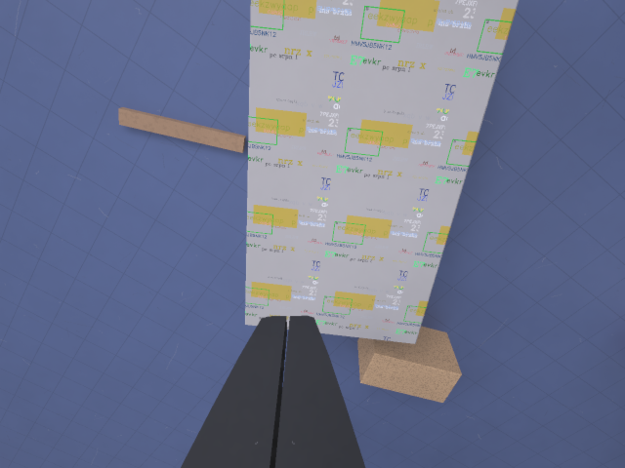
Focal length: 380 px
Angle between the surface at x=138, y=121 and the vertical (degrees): 90 deg
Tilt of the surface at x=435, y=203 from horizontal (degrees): 0 deg
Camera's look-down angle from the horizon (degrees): 62 deg
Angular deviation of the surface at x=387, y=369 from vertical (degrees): 90 deg
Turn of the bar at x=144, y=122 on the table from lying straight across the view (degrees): 12 deg
